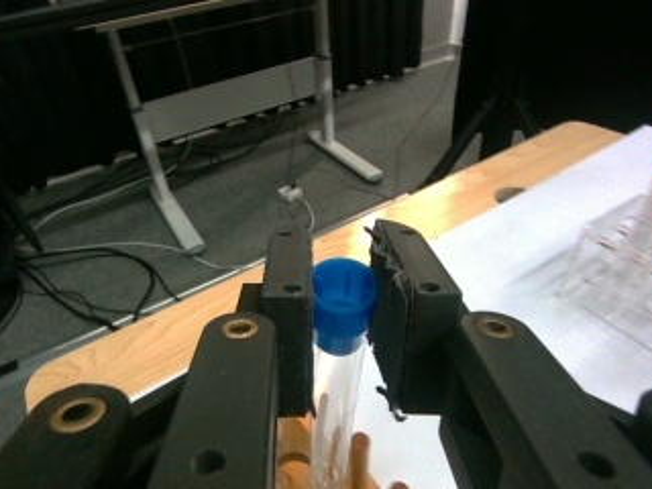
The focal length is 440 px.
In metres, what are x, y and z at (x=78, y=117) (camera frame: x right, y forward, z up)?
(-1.046, 1.802, 0.538)

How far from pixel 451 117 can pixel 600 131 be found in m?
1.569

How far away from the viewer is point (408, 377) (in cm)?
7.9

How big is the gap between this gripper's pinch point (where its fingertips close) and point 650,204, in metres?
0.297

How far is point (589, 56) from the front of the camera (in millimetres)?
1207

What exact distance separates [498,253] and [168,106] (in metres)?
1.413

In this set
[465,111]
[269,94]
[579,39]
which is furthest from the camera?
[269,94]

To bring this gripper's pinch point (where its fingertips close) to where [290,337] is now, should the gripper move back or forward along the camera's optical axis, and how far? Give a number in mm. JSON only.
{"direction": "back", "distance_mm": 37}

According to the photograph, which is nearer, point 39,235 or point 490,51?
point 490,51

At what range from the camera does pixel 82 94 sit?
1.772m

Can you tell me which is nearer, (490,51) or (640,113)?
(640,113)

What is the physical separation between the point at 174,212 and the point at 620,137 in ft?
4.455

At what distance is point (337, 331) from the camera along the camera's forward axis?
0.300ft

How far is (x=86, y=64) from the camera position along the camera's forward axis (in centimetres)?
172.5

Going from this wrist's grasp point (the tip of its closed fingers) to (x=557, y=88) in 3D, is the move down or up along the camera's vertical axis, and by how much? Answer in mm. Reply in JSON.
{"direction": "up", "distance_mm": 474}

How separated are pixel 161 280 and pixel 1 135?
0.982m

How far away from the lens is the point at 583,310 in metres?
0.379

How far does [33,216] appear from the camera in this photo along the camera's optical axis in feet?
5.445

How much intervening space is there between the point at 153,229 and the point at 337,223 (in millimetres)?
671

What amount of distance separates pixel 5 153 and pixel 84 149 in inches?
11.78

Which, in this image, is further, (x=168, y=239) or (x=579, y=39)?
(x=168, y=239)

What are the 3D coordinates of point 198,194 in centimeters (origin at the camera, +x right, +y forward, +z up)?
(-51.3, 175.3, 20.0)

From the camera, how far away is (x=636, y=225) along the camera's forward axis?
12.97 inches

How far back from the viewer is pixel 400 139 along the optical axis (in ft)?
6.624

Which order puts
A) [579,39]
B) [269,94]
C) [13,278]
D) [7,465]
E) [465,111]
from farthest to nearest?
[269,94], [465,111], [13,278], [579,39], [7,465]

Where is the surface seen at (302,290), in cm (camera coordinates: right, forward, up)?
(-0.4, 7.6, -0.8)

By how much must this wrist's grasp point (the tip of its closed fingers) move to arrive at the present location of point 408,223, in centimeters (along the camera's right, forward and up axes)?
(9.2, 40.9, 3.2)
